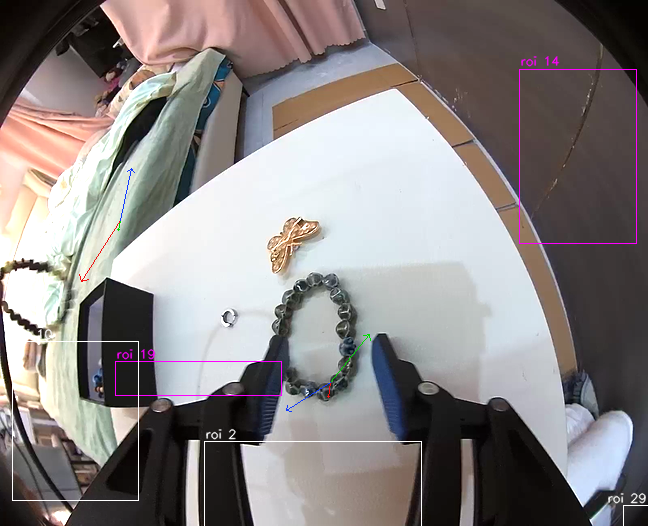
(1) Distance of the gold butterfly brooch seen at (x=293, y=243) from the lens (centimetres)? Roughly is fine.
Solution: 16
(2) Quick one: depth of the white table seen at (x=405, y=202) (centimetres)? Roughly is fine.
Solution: 14
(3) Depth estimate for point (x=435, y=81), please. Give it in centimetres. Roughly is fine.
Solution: 63
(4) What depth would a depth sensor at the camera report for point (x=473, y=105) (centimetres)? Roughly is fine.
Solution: 50
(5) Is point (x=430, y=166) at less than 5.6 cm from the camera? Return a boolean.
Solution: False
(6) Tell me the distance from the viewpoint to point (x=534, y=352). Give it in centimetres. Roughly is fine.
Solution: 9
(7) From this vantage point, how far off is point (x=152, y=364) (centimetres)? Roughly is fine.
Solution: 18
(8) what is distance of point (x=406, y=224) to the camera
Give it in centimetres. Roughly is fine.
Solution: 13
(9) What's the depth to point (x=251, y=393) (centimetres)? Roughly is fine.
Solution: 8
